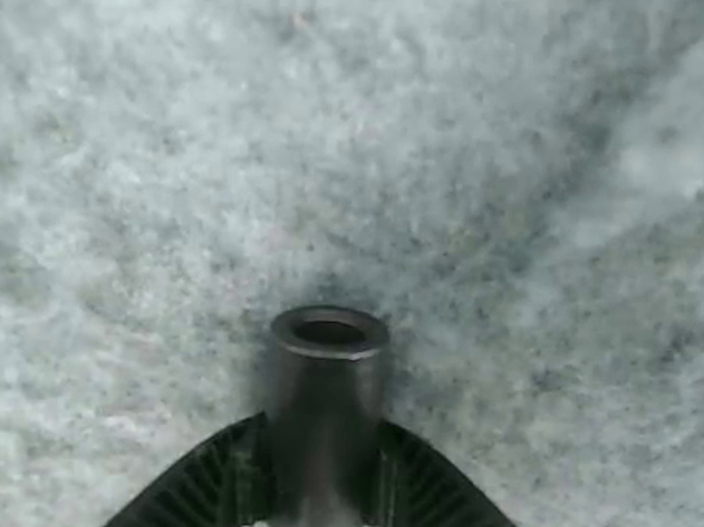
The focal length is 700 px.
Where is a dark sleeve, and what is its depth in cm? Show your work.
Location: (322, 405)
Edges: (267, 419), (378, 428)
Apparent size = sqrt((378 - 267)^2 + (428 - 419)^2) = 111 px
True size ≈ 1.7 cm
Distance = focal length * true size / apparent size = 700 * 1.7 / 111 = 10.7 cm
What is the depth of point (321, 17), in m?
0.10
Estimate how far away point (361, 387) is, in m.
0.10
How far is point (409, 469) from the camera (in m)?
0.11
